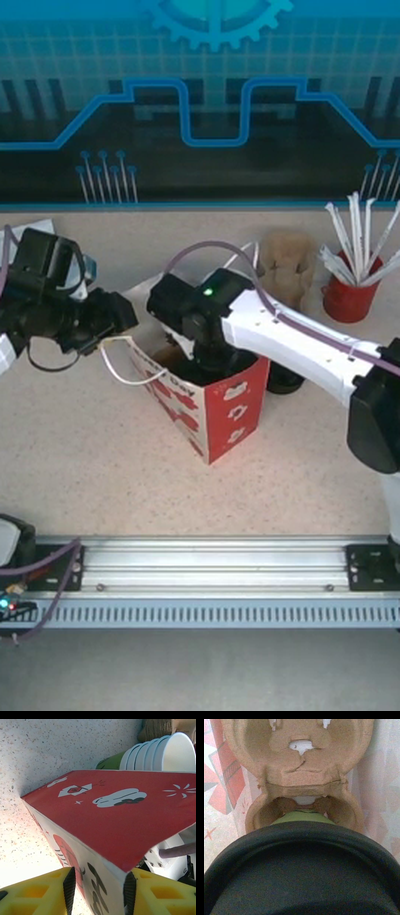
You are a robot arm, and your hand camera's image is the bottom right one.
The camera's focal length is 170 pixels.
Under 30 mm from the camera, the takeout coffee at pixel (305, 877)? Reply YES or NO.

NO.

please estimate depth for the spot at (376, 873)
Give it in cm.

6.6 cm or so.

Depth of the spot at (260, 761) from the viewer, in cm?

Maybe 12.3 cm.

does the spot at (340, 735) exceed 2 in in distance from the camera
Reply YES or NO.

YES.

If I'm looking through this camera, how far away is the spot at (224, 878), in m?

0.063 m, roughly.

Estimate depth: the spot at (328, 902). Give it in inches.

Roughly 1.8 in from the viewpoint.

